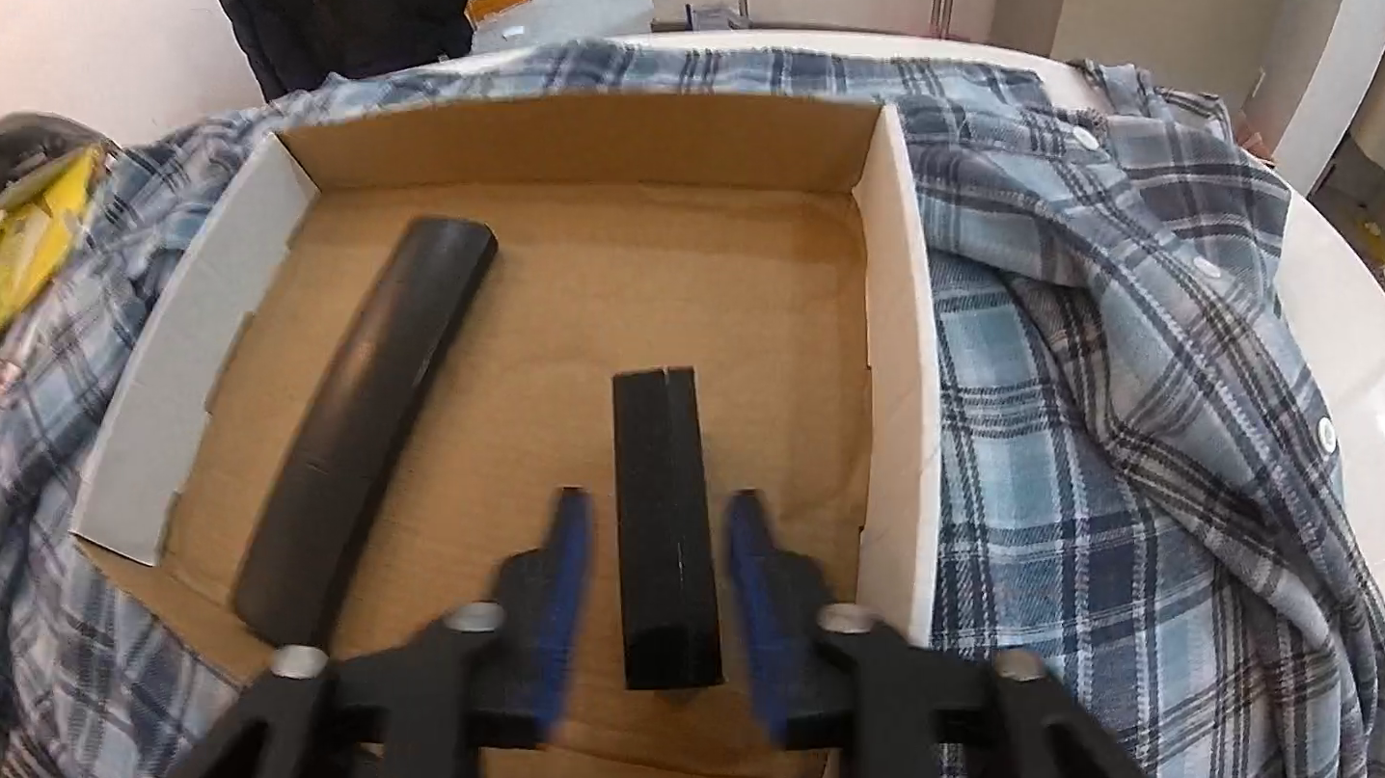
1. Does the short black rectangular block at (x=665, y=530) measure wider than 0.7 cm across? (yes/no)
Yes
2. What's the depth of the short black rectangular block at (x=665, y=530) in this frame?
11.0 cm
